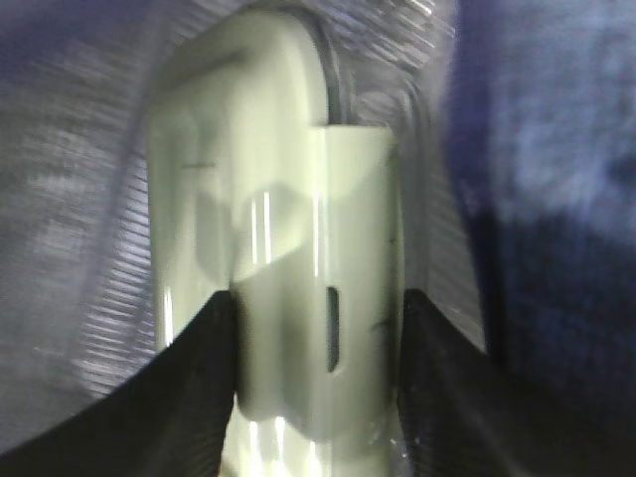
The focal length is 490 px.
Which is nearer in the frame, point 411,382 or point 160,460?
point 160,460

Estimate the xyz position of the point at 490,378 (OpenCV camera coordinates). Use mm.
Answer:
(28, 26, 80)

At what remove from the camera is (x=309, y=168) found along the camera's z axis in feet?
0.306

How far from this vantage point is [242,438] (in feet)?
0.363

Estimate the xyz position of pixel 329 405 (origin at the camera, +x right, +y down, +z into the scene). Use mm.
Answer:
(2, 36, 96)

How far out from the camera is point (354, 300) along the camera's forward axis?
0.096m

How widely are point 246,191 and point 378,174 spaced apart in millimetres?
28

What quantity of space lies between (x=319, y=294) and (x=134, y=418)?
0.127 feet

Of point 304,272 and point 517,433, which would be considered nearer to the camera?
point 517,433

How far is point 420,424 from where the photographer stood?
0.094 meters

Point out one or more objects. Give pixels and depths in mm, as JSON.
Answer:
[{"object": "pale green lunch box", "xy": [269, 228], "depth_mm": 101}]

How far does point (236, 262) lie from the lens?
0.354 ft

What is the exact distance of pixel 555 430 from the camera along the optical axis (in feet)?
0.214

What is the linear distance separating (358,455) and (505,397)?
3.8 cm

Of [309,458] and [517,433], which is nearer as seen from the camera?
[517,433]

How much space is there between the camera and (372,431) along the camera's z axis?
0.100 meters

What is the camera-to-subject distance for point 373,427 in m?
0.100
